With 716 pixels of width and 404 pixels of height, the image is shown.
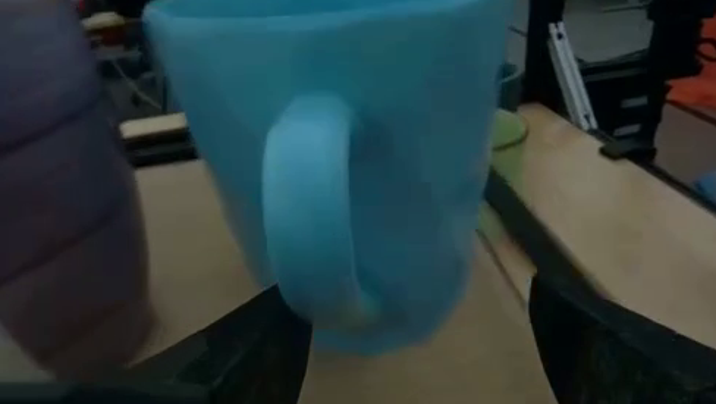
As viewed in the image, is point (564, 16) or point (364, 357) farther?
point (564, 16)

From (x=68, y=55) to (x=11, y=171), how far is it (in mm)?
28

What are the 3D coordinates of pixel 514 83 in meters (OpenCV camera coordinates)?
(0.144, -0.110, 0.432)

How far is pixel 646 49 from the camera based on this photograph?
71.7 centimetres

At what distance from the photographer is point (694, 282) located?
344mm

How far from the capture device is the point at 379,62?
0.080 m

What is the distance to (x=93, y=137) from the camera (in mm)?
117

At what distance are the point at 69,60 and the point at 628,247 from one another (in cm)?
40.8

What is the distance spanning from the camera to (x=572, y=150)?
53.7 cm

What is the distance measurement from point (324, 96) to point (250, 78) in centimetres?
1.3

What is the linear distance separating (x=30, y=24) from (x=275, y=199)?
0.070 meters

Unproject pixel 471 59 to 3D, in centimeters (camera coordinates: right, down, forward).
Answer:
(2.1, -2.7, 8.9)

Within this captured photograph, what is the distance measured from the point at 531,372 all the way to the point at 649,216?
0.363m

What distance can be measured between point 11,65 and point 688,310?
1.291 feet

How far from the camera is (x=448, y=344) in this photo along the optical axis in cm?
14.2

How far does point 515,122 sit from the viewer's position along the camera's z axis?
1.209ft

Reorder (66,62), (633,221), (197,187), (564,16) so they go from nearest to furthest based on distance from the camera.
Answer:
(66,62), (197,187), (633,221), (564,16)

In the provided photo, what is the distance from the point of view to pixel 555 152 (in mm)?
537

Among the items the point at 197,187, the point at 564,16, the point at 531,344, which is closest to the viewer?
the point at 531,344

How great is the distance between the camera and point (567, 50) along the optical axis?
0.604m

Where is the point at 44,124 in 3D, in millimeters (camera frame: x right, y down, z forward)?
(-66, -16, 104)

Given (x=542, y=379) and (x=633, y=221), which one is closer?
(x=542, y=379)

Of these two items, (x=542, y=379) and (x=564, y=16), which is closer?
(x=542, y=379)
